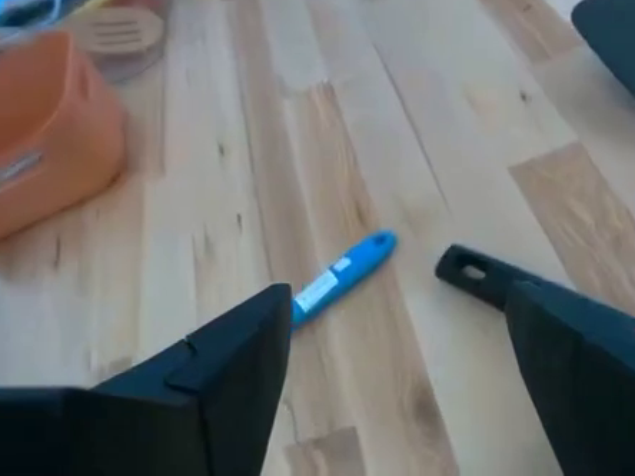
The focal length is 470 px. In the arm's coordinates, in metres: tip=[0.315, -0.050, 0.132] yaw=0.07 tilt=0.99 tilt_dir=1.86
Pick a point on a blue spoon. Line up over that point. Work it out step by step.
Blue spoon: pixel (356, 263)
Going straight down, the gripper lands at: (478, 423)
Offset right in the image ≈ -0.056 m
Offset up in the image ≈ 0.088 m
Image right, in the arm's axes = (cos(yaw), sin(yaw)) = (cos(0.07), sin(0.07)) = (0.998, 0.070)
Image up, in the arm's axes = (-sin(yaw), cos(yaw)) = (-0.070, 0.998)
Move = offset right × image right + offset up × image up = -0.056 × (0.998, 0.070) + 0.088 × (-0.070, 0.998) = (-0.062, 0.084) m
Goal = tip + move = (0.315, -0.050) + (-0.062, 0.084) = (0.253, 0.034) m
Distance to move = √((-0.062)² + 0.084²) = 0.104 m
Lined up before moving (within 0.02 m)? 0.104 ≥ 0.02, so no
